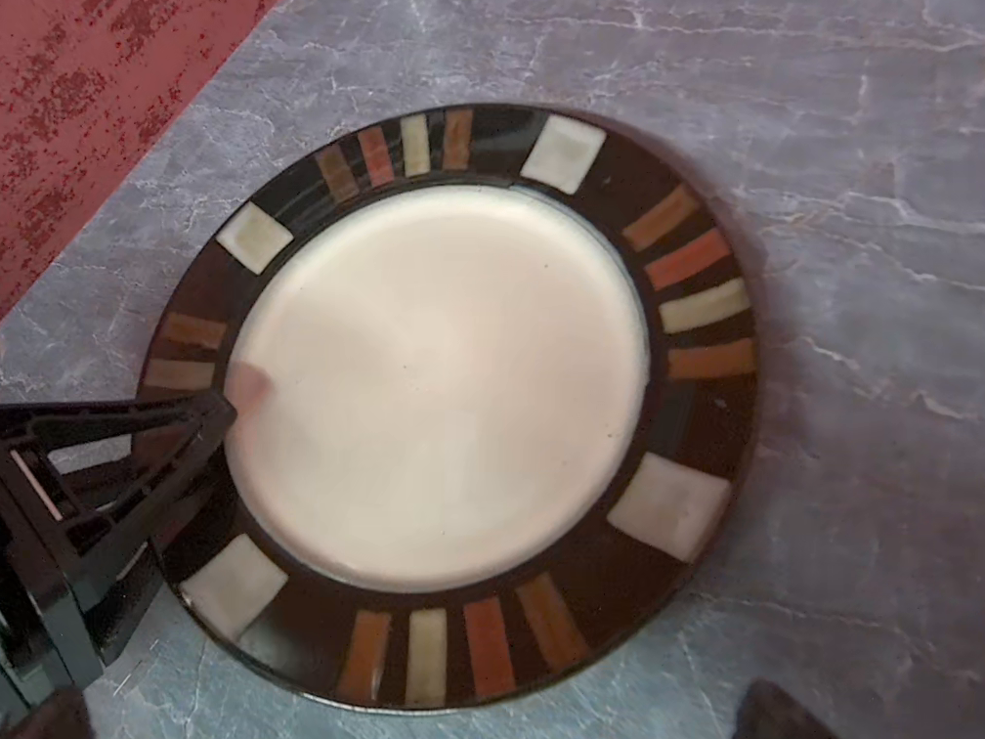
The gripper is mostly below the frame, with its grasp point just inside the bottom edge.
<question>how far from the brown-rimmed plate at (440, 382) are the gripper tips right now
[A] 15.3 centimetres
[B] 29.3 centimetres</question>
<answer>A</answer>
